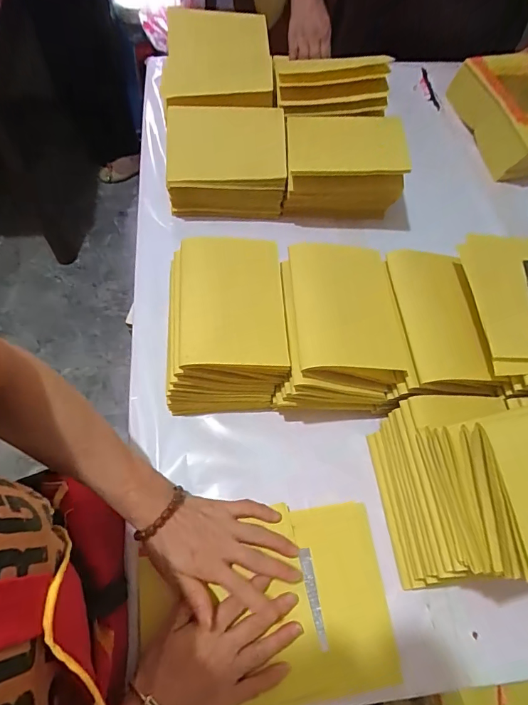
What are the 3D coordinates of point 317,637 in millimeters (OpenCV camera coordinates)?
(50, 268, 385)

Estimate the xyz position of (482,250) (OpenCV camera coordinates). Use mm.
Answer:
(242, -113, 453)

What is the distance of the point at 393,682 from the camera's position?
36.9cm

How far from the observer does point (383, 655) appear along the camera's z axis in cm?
37.5

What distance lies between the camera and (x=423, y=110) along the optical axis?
0.798 m

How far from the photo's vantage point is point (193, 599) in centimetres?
36.3

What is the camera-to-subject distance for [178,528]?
15.35 inches

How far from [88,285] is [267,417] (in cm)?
143.6

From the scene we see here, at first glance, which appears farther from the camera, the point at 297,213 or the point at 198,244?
the point at 297,213

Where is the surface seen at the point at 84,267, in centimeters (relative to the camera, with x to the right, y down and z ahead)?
(-74.0, -35.0, 168.6)

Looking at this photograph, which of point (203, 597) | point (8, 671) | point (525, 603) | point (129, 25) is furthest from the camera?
point (129, 25)

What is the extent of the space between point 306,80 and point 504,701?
1116mm

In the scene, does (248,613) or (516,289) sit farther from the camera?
(516,289)

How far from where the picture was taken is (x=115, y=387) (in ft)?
4.829

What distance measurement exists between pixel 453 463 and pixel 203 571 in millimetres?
244

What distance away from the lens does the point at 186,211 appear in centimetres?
61.4

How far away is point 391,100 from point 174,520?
861 mm

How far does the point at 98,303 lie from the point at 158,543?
55.65 inches

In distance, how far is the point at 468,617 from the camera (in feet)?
1.354

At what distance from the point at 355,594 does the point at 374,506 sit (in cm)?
9.1

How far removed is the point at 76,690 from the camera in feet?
0.705

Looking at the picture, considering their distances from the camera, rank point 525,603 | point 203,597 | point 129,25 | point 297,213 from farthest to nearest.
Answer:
point 129,25
point 297,213
point 525,603
point 203,597

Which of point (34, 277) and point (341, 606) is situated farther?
point (34, 277)
